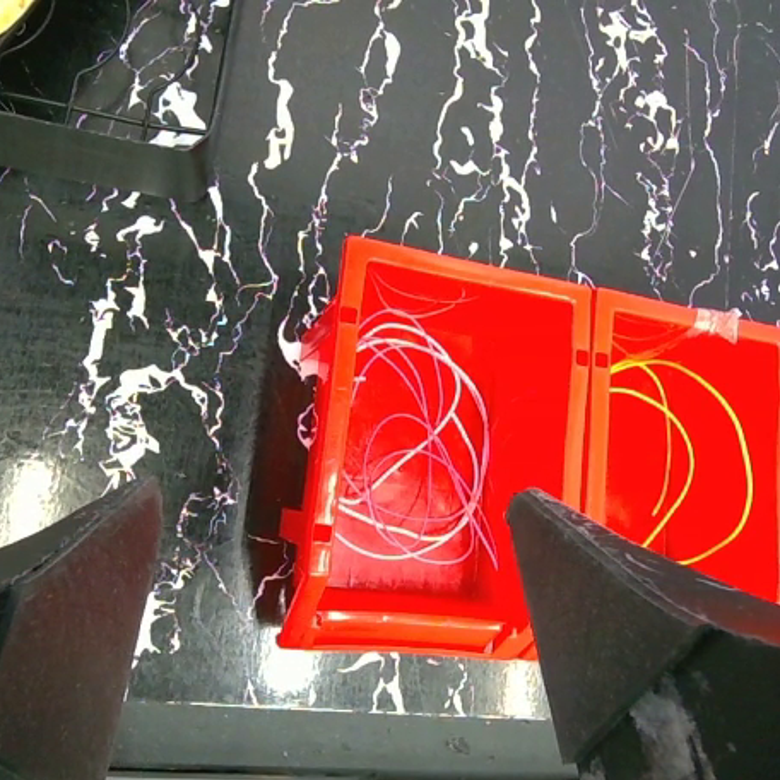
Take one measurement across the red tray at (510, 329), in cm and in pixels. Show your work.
Actual span: about 17.9 cm
Opposite edges: (414, 651), (460, 260)
Span in pixels = sqrt((460 - 414)^2 + (651 - 260)^2) = 394 px
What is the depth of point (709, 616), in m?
0.08
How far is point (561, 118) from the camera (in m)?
0.41
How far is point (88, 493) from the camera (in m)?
0.31
